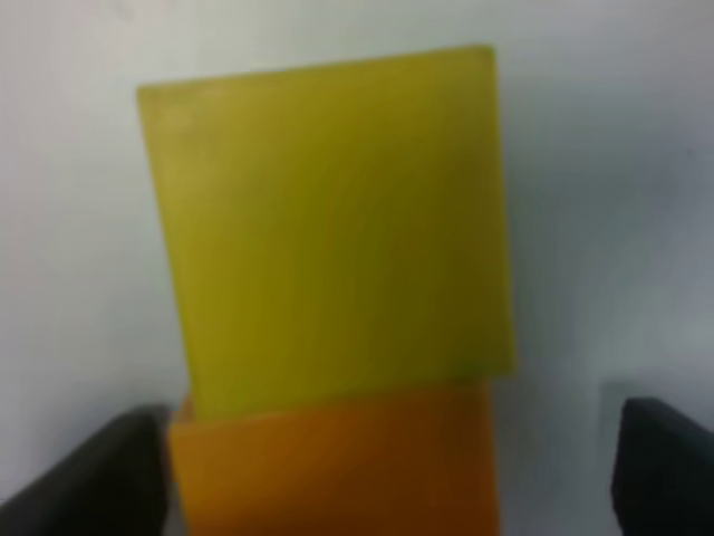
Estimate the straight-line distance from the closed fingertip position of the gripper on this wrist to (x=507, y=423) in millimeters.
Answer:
25

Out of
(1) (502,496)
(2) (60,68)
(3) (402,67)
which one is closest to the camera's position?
(3) (402,67)

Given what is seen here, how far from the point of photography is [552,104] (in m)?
0.115

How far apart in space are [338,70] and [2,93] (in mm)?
62

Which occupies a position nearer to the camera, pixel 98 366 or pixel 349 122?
pixel 349 122

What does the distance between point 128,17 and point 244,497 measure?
73 mm

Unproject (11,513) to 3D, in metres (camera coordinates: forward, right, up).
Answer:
(0.085, -0.043, -0.030)

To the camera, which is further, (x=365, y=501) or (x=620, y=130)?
(x=620, y=130)

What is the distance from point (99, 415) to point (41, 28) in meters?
0.063

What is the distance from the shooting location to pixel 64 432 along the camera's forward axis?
0.384 ft

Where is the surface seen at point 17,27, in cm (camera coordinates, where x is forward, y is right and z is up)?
(10.4, -5.2, 3.7)

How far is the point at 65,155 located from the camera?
0.356 ft

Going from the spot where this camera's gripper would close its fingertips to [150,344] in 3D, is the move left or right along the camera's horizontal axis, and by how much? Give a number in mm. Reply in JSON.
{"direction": "left", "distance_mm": 38}

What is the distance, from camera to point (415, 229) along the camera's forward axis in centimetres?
7.9

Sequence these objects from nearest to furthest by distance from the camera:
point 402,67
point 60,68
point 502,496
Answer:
point 402,67 → point 60,68 → point 502,496

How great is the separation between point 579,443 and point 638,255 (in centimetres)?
3.7

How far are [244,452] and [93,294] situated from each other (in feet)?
0.146

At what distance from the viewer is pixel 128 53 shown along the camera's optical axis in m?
0.107

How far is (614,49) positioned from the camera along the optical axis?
0.375 ft

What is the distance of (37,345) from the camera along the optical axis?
0.114 meters

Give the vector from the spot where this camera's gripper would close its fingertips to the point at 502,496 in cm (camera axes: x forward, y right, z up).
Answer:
(0.8, 2.4, -1.3)

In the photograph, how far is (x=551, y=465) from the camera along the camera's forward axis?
0.128 metres

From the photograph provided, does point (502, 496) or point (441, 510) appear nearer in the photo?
point (441, 510)

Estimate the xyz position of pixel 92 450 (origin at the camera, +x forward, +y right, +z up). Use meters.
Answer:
(0.101, -0.039, -0.027)

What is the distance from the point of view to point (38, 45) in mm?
105
